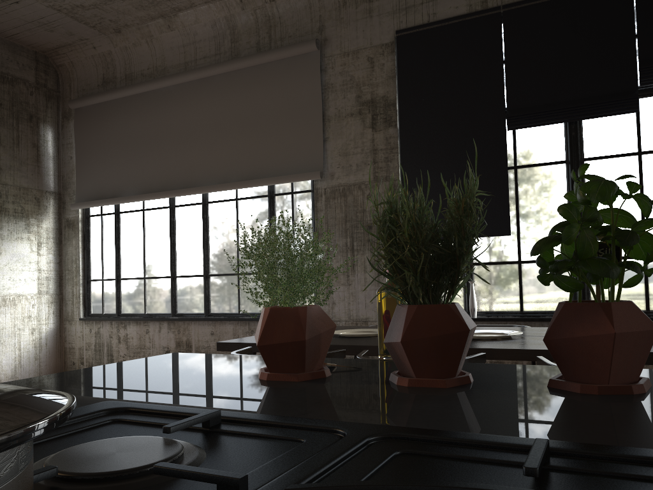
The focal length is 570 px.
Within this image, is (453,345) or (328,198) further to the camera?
(328,198)

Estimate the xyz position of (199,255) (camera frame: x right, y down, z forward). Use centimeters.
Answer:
(-181, -11, 810)

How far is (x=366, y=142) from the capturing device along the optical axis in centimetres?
687

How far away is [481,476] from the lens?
0.44 m

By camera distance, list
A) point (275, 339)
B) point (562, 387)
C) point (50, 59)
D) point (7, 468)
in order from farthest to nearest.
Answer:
1. point (50, 59)
2. point (275, 339)
3. point (562, 387)
4. point (7, 468)

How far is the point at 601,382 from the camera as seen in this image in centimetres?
75

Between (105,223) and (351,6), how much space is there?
4983 millimetres

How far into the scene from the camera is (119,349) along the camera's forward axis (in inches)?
340

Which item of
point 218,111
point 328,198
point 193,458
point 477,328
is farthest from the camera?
point 218,111

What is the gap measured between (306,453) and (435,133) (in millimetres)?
6358

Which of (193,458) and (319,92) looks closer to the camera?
(193,458)

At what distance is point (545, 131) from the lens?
605cm

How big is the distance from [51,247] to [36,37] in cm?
319

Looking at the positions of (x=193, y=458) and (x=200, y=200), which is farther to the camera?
(x=200, y=200)

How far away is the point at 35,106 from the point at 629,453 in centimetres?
1009

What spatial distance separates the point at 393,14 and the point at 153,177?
409 centimetres

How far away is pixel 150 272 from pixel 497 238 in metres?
5.08

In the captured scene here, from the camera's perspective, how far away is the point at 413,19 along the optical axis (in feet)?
21.8

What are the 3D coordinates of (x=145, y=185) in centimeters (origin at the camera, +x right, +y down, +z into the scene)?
(-270, -116, 841)

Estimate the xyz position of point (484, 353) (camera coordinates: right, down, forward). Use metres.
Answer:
(0.93, 0.53, 3.30)

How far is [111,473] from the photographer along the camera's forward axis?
0.44 metres

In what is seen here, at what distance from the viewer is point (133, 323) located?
27.9ft

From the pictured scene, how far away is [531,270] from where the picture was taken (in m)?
6.08
